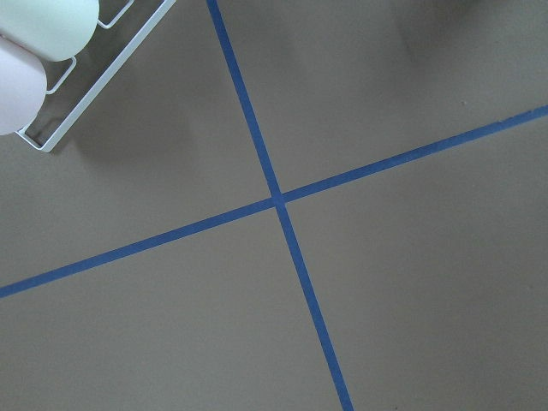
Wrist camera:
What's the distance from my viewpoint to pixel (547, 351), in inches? 15.2
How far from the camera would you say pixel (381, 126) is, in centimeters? 39.5
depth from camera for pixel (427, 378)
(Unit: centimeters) 38.8
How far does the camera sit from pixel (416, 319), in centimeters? 39.0
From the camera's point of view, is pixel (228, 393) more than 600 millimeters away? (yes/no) No
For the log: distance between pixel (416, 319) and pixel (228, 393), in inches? 7.8
